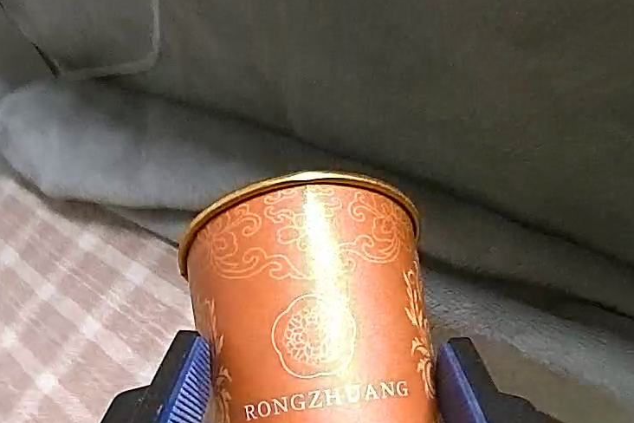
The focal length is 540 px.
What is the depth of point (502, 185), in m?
0.160
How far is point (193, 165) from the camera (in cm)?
24.0
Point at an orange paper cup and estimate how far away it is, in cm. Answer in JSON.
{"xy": [325, 375], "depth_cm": 10.1}
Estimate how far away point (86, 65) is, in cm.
30.0
